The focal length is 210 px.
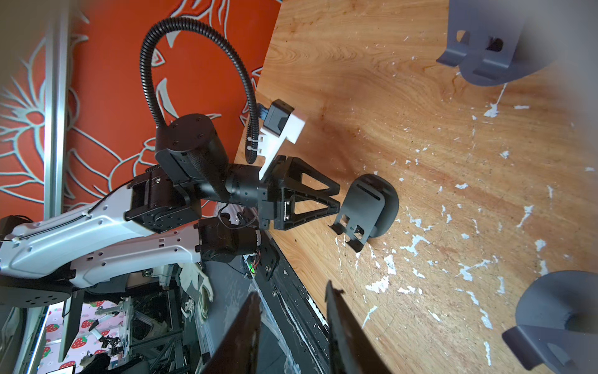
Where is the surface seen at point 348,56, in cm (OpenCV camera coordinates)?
(10.1, -21.0, 37.4)

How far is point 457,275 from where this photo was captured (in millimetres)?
224

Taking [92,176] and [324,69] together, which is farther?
[92,176]

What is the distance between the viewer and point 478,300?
0.687 feet

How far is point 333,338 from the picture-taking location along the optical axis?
79 millimetres

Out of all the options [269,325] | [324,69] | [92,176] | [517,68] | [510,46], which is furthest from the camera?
[92,176]

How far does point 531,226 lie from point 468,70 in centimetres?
15.1

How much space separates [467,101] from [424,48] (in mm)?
93

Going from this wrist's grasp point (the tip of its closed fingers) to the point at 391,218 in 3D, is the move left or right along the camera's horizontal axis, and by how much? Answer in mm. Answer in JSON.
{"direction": "right", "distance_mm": 133}

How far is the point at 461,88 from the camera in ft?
0.785

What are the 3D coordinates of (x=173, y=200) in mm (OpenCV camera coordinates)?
(-156, 22, 274)

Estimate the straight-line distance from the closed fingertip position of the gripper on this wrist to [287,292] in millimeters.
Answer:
374

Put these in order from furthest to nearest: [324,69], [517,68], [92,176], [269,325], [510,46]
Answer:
[92,176], [269,325], [324,69], [517,68], [510,46]

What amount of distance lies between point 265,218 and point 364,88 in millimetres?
249

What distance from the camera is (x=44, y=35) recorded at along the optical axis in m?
0.412

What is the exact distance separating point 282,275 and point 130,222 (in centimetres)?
29.5

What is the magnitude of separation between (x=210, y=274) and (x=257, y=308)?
775 millimetres

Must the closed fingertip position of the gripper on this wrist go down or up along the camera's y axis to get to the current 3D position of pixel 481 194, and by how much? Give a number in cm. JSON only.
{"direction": "up", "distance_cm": 3.9}

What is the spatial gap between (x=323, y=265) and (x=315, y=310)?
0.253 ft

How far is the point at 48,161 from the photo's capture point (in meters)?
0.491

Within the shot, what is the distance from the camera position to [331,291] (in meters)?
0.090

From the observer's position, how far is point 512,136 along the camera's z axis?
0.204m

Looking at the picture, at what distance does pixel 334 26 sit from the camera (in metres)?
0.410

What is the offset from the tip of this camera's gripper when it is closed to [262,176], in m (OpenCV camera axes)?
(-0.042, -0.058, 0.186)

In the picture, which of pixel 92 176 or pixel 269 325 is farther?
pixel 92 176

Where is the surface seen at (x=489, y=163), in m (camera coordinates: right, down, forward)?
(0.202, -0.018, 0.215)

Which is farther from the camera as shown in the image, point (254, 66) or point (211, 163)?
point (254, 66)
